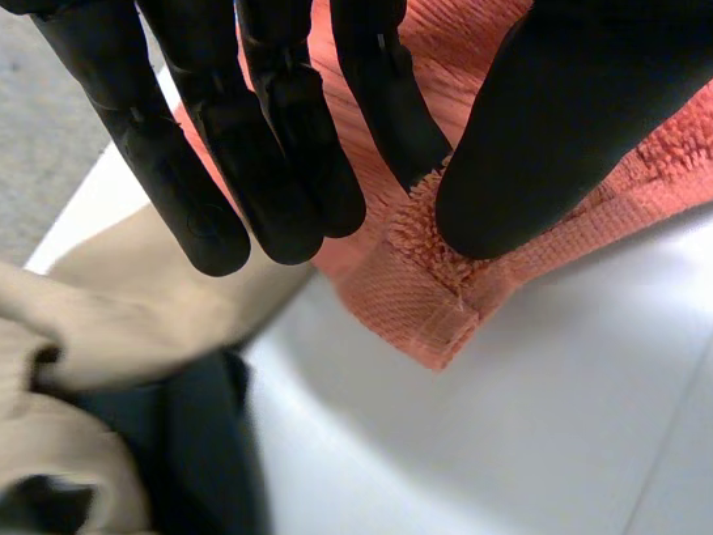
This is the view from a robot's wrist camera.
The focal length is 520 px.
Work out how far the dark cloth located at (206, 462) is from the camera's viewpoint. 15.6 centimeters
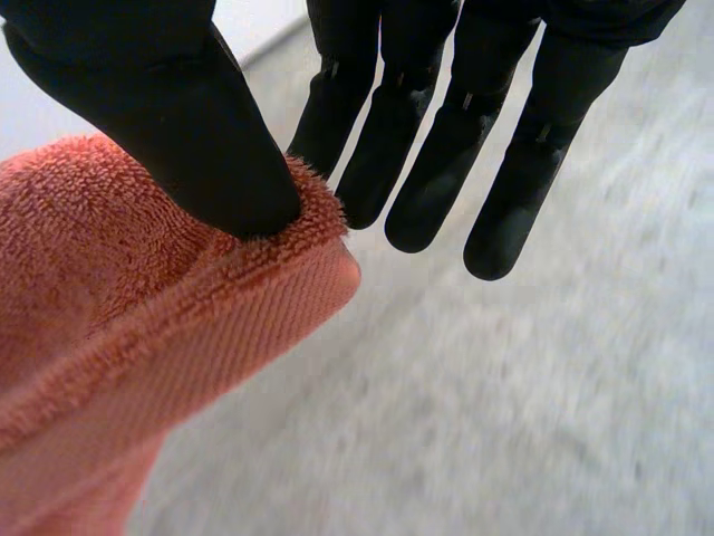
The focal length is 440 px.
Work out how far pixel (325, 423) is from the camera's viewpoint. 58.6 centimeters
